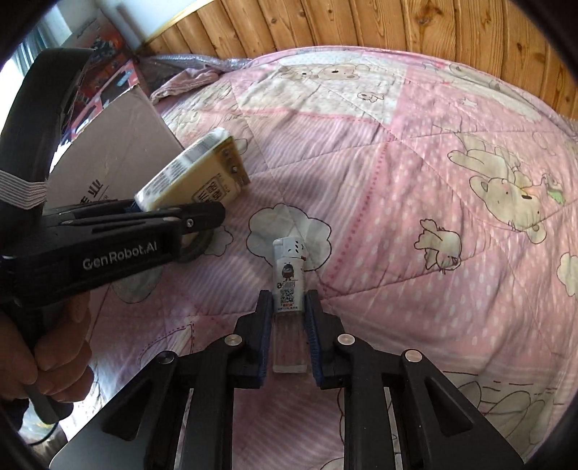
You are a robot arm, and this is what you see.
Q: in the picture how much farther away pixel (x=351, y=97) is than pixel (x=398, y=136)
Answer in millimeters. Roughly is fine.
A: 50 millimetres
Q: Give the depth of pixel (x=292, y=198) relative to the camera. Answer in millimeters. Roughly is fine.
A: 166 millimetres
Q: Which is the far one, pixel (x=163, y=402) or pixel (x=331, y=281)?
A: pixel (x=331, y=281)
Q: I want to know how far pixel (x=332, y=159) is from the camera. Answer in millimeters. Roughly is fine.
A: 175 millimetres
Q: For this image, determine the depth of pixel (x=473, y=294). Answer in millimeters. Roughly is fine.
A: 94 millimetres
